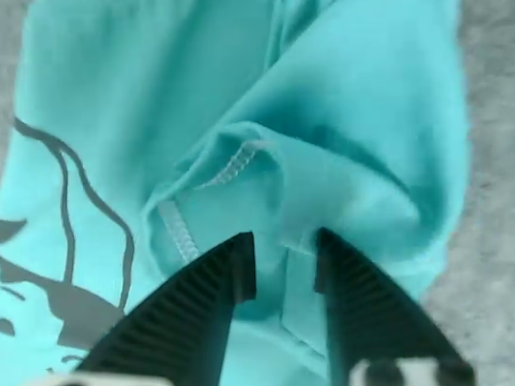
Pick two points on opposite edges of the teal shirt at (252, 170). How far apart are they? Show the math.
Real size ≈ 14.6 cm
Edge pixels: (4, 170), (467, 170)
Apparent size = 467 − 4 = 463 px
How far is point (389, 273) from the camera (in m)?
0.126
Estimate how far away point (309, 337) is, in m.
0.142
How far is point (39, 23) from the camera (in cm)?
11.6
